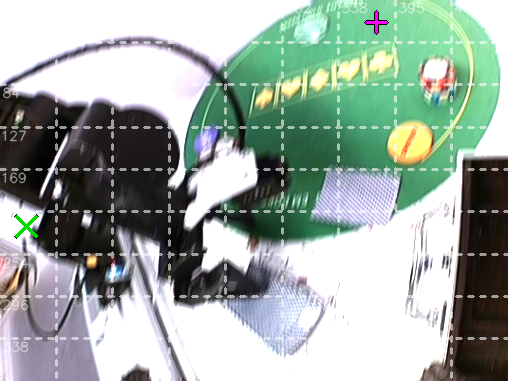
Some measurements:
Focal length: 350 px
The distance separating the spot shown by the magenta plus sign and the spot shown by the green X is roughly 58.3 centimetres.
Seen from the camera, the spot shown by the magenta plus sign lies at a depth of 47.7 centimetres.
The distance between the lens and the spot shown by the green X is 41.5 centimetres.
